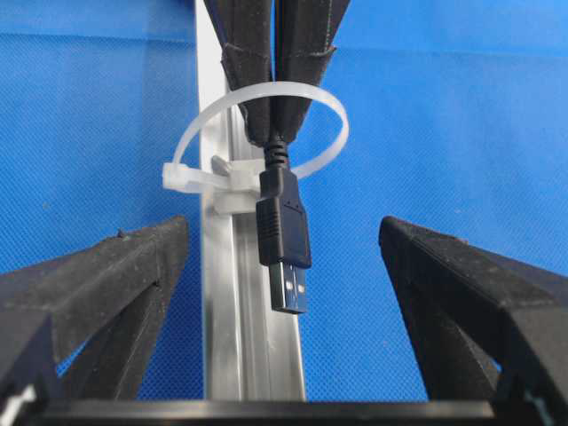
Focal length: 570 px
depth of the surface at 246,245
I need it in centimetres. 18.3 centimetres
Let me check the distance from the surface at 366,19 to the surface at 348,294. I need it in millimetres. 147 millimetres
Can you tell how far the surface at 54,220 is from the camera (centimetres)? 21.1 centimetres
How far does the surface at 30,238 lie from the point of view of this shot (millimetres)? 207 millimetres
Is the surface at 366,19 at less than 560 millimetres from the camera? yes
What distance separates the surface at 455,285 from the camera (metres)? 0.103 metres
